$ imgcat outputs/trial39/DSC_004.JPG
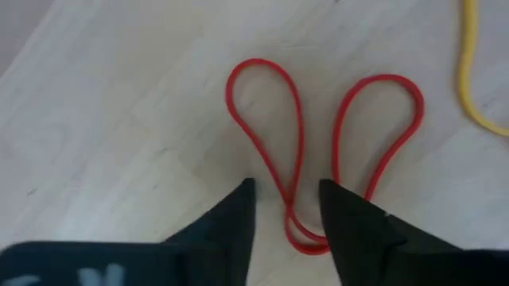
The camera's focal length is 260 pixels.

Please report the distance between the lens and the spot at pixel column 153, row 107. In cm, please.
Roughly 8.9 centimetres
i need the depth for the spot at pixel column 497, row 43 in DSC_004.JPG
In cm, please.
Roughly 7.4 centimetres
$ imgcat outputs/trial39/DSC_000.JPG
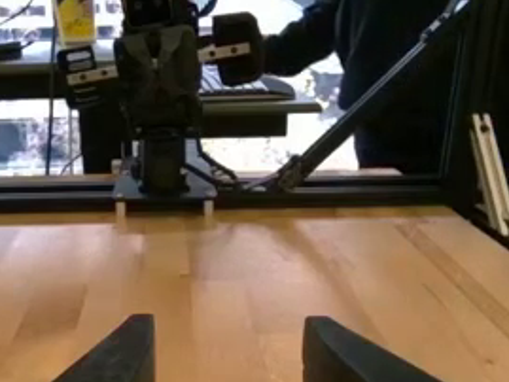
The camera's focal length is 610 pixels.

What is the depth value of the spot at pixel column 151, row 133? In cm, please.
Roughly 72.8 centimetres
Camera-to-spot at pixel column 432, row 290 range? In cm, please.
Roughly 55.9 centimetres
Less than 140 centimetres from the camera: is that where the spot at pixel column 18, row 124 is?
No
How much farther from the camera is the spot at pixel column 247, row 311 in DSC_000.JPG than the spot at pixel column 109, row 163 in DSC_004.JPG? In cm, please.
41.3 centimetres
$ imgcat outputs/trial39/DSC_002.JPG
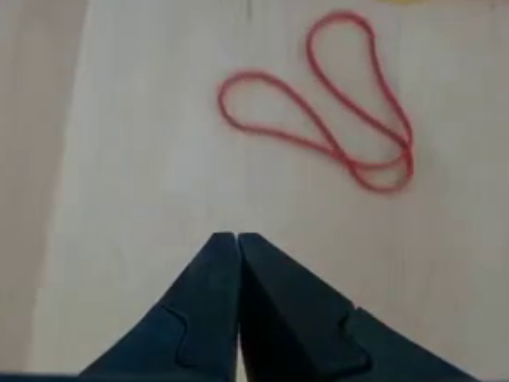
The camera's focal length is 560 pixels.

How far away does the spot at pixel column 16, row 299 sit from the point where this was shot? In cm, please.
Roughly 22.6 centimetres
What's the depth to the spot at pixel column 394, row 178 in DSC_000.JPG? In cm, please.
Roughly 82.4 centimetres
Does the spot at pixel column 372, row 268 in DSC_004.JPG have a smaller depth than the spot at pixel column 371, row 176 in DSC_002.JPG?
Yes
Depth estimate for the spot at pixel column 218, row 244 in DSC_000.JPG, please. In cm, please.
Roughly 64.4 centimetres
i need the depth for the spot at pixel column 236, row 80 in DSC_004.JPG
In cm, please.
Roughly 8.4 centimetres
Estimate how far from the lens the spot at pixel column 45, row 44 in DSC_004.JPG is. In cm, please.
Roughly 8.6 centimetres
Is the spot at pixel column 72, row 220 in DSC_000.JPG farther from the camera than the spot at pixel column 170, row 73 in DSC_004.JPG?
Yes
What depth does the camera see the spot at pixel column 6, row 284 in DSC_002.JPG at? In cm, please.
Roughly 22.6 centimetres
